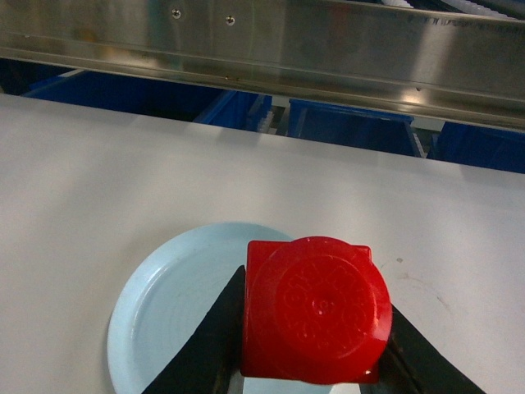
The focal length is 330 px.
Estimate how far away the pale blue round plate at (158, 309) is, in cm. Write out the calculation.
Actual size ≈ 15.6 cm
Endpoints: (108, 361), (242, 223)
Size in pixels = sqrt((242 - 108)^2 + (361 - 223)^2) = 192 px
Distance = focal length * actual size / size in pixels = 330 * 15.6 / 192 = 26.8 cm
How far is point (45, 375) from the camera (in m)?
0.239
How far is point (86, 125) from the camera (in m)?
0.452
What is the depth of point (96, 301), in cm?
27.9
